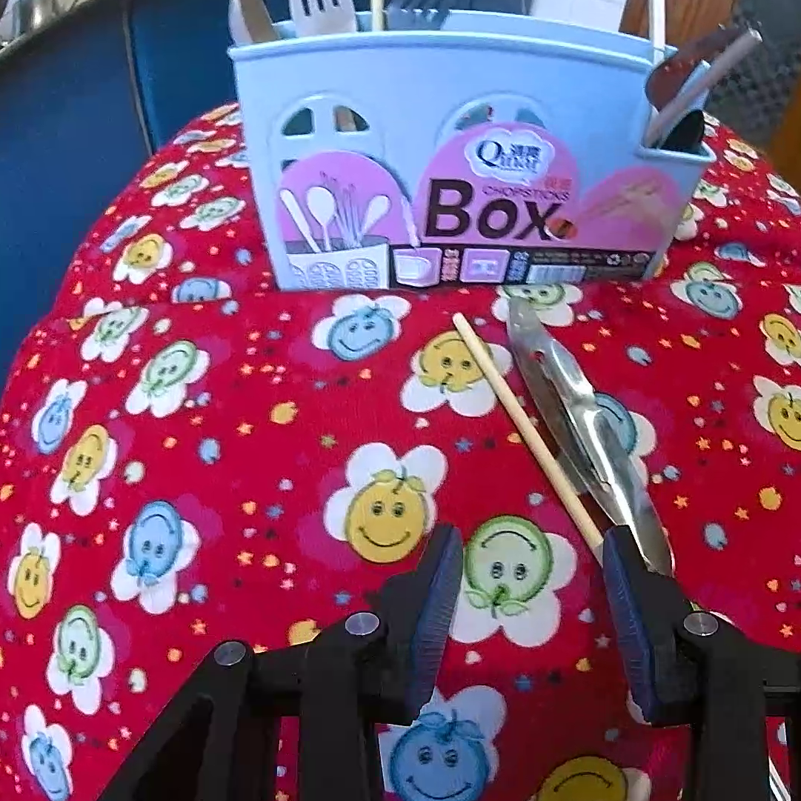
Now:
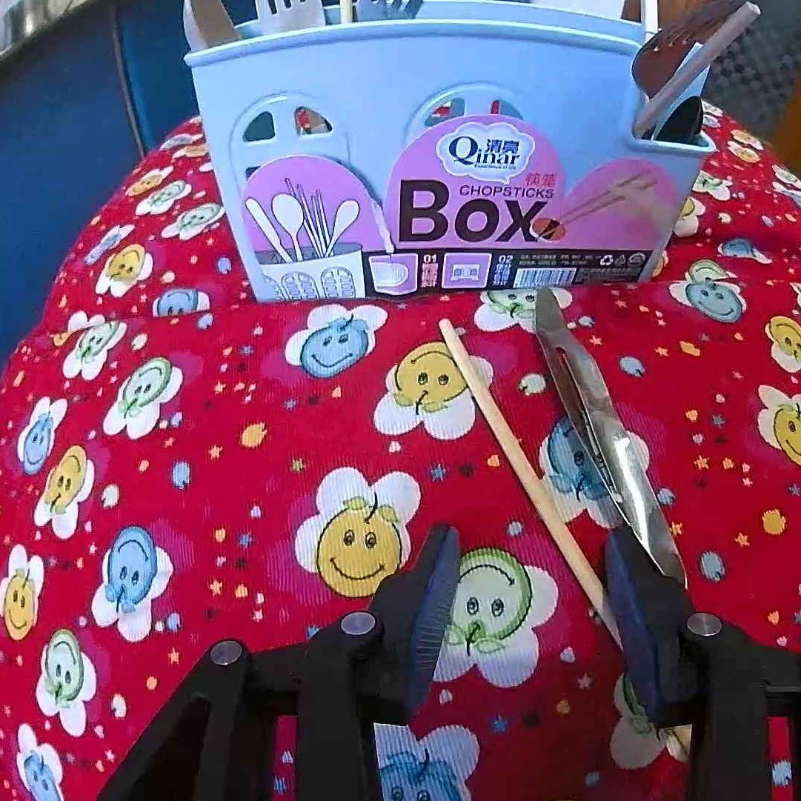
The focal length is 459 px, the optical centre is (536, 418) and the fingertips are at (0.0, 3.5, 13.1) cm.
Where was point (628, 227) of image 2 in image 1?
[636, 230]
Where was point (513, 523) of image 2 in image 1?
[534, 494]
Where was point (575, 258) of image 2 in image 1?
[584, 256]
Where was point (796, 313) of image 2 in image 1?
[788, 311]
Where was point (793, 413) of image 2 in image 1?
[786, 402]
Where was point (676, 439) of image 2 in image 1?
[680, 422]
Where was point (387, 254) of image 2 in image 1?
[412, 248]
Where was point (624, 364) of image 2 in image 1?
[631, 353]
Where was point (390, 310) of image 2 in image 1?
[412, 301]
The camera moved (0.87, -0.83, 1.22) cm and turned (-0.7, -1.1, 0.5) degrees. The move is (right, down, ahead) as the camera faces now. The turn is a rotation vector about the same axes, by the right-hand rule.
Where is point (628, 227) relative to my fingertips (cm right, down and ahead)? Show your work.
Match in image 1: (636, 230)
Lens distortion: too large to triangulate
Depth ≈ 17.2 cm
Right of the camera ≈ 3.7 cm
Down from the camera ≈ -7.7 cm
Offset = (right, down, depth) - fingertips = (3.7, -7.7, 17.2) - (0.0, 3.5, 13.1) = (3.7, -11.2, 4.1) cm
Between the fingers? no
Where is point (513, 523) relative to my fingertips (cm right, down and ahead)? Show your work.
Match in image 1: (534, 494)
Lens distortion: small
Corrected for the turn = (534, 494) rotated by (0.7, 1.1, -0.5) degrees = (543, 488)
Disparity in y = 488 - 523 = -35 px
Pixels from centre = 488 - 418 = 70 px
Depth = (focal length · move down - pixels from centre · move ahead) / disparity = (459 · (-0.83) - 70 · 1.22) / (-35) = (-380.97 - 85.4) / (-35) = -466.37 / (-35) = 13.3 cm
Right of the camera = (x - centre x) · depth / focal length = (513 - 536) · 13.3 / 459 = -0.7 cm
Down from the camera = (y - centre y) · depth / focal length = (523 - 418) · 13.3 / 459 = 3.0 cm
Offset = (right, down, depth) - fingertips = (-0.7, 3.0, 13.3) - (0.0, 3.5, 13.1) = (-0.7, -0.5, 0.2) cm
Between the fingers? yes
